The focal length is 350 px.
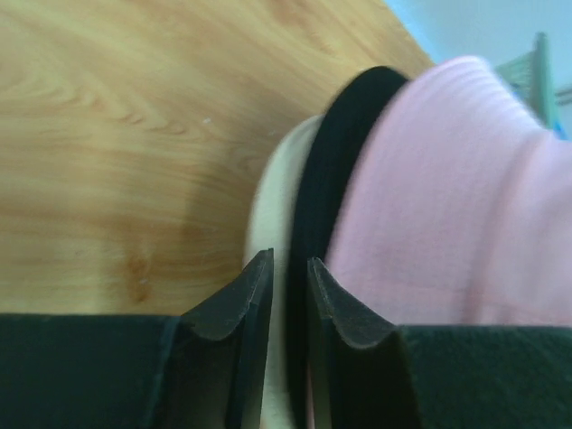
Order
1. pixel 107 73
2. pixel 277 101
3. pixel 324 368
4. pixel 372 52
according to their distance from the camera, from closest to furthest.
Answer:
1. pixel 324 368
2. pixel 107 73
3. pixel 277 101
4. pixel 372 52

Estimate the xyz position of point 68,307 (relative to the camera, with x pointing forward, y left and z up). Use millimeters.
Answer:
(173, 108, -46)

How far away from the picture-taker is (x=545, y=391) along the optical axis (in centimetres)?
3.0

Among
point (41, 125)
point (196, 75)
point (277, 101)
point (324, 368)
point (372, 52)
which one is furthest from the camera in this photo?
point (372, 52)

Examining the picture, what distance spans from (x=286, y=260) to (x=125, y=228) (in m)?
0.10

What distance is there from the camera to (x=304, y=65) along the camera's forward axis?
0.35 metres

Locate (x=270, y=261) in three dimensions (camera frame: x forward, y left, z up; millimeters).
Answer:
(141, 6, -19)

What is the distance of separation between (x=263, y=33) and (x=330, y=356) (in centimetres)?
30.5

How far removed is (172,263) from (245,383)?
15.0 centimetres

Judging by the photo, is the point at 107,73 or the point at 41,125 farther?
the point at 107,73

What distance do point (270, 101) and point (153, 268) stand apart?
17.4 centimetres

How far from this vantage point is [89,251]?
18.4 cm

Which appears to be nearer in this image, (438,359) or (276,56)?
(438,359)

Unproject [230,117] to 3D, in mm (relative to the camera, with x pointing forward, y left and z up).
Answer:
(269, 42, 73)

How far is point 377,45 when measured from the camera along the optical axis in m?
0.48

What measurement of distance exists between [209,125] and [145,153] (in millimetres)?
56

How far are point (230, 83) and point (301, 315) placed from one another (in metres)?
0.20

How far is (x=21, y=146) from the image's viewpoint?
0.17m

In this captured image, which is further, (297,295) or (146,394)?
(297,295)

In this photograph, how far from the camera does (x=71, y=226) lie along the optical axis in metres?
0.18

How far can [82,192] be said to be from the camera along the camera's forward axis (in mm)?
186

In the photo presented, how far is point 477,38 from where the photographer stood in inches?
24.80

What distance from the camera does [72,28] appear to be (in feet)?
0.64
